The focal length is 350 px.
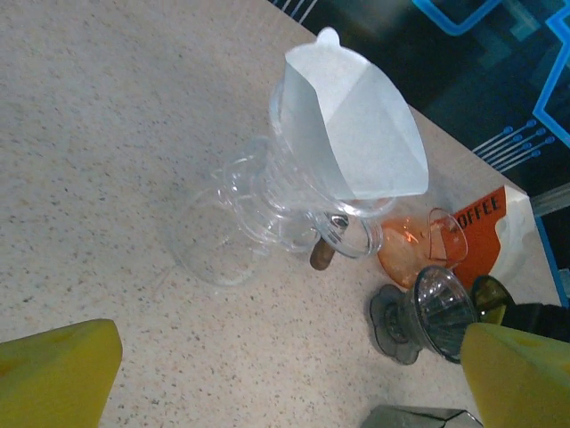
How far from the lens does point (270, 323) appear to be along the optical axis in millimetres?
347

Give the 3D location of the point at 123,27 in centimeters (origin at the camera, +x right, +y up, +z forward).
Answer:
(-18.8, 21.7, 39.9)

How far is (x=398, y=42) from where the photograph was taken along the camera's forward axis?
0.630m

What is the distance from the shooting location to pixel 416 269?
0.510 meters

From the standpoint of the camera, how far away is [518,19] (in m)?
0.574

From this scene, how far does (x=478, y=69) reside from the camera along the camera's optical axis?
652 millimetres

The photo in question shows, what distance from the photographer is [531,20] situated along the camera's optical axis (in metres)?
0.574

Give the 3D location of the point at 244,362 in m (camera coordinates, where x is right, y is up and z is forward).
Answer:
(-0.037, -0.136, 0.316)

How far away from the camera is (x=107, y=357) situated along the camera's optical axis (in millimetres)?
88

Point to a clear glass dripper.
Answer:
(267, 192)

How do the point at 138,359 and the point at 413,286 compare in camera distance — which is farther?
the point at 413,286

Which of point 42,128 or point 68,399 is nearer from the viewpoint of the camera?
point 68,399

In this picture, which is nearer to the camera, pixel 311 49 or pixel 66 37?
pixel 311 49

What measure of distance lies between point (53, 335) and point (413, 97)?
30.11 inches

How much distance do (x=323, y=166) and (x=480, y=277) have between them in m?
0.372

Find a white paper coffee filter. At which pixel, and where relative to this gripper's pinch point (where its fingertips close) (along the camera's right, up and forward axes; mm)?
[356, 133], offset (47, 88, 139)

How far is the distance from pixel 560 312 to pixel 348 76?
370 millimetres

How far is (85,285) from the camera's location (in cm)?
27.2

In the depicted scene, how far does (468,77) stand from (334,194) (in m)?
0.640

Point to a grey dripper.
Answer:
[427, 307]
